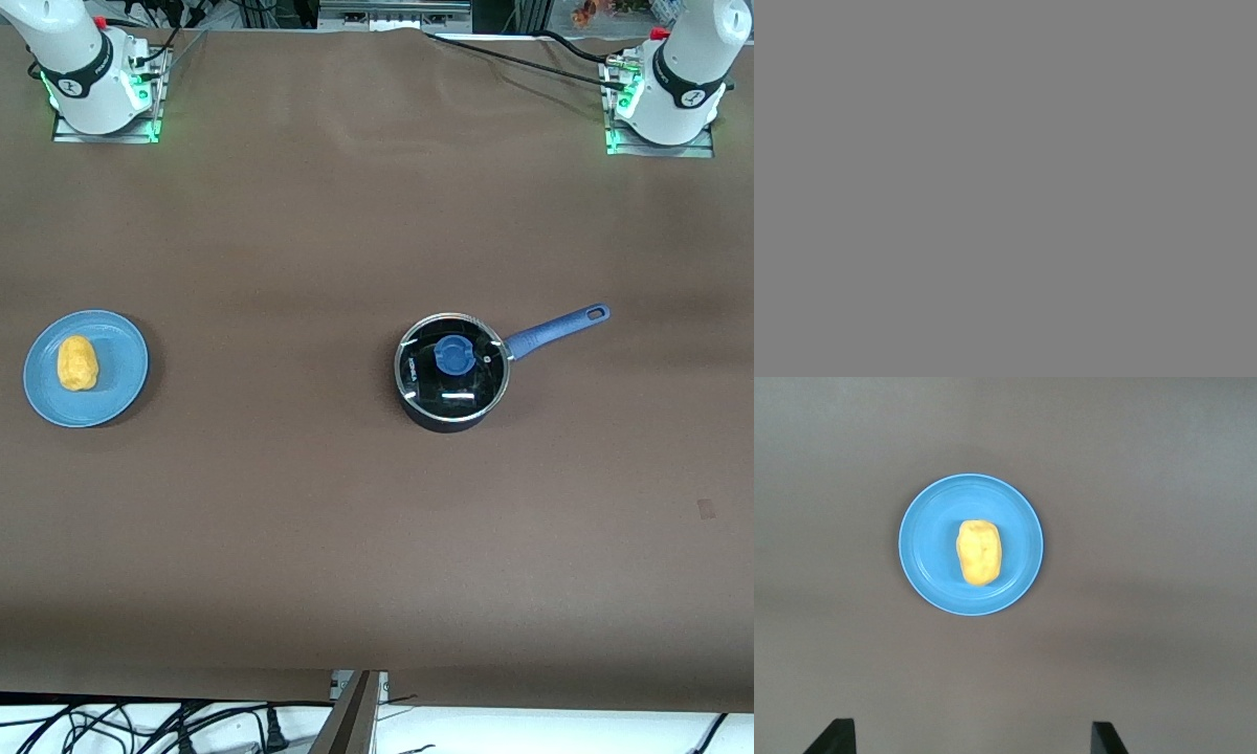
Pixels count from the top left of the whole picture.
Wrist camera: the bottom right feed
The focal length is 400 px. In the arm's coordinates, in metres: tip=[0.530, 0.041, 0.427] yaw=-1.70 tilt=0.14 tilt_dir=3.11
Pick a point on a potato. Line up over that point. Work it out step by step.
Potato: at (979, 552)
Spot straight below the gripper: (988, 556)
Error right in the image ≈ -0.011 m
Error up in the image ≈ 0.007 m
Image right, in the arm's axes = (cos(yaw), sin(yaw)) = (cos(-1.70), sin(-1.70)) = (-0.129, -0.992)
Image up, in the arm's axes = (-sin(yaw), cos(yaw)) = (0.992, -0.129)
Move = error right * image right + error up * image up = -0.011 * (-0.129, -0.992) + 0.007 * (0.992, -0.129) = (0.008, 0.010) m
New position = tip + move = (0.530, 0.041) + (0.008, 0.010) = (0.538, 0.051) m
Length of the move = sqrt(0.008^2 + 0.010^2) = 0.013 m
Lined up before the move (within 0.02 m)? 0.013 < 0.02, so yes
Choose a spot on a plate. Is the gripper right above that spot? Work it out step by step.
Plate: at (923, 547)
Spot straight below the gripper: (988, 556)
Error right in the image ≈ -0.092 m
Error up in the image ≈ 0.006 m
Image right, in the arm's axes = (cos(yaw), sin(yaw)) = (cos(-1.70), sin(-1.70)) = (-0.129, -0.992)
Image up, in the arm's axes = (-sin(yaw), cos(yaw)) = (0.992, -0.129)
Move = error right * image right + error up * image up = -0.092 * (-0.129, -0.992) + 0.006 * (0.992, -0.129) = (0.018, 0.090) m
New position = tip + move = (0.530, 0.041) + (0.018, 0.090) = (0.548, 0.131) m
Length of the move = sqrt(0.018^2 + 0.090^2) = 0.092 m
Lined up (within 0.02 m)? 0.092 >= 0.02, so no
